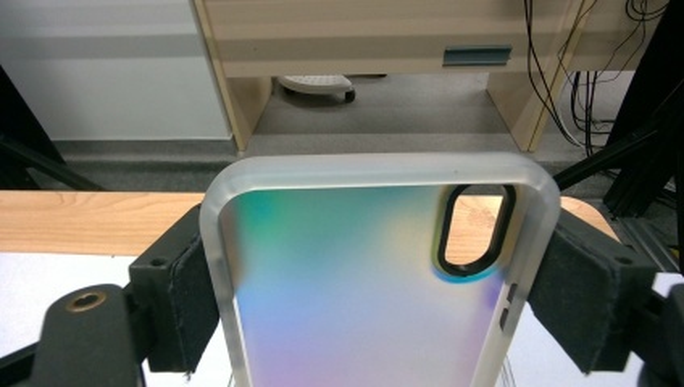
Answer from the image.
Determine whether the point at 216,105 is located at a distance greater than 300 centimetres from the camera. (Y/N)
Answer: N.
Distance between the point at 608,347 and the translucent phone case at 347,291 please
Answer "NOT_FOUND" if you can't see it.
Answer: 5.2 centimetres.
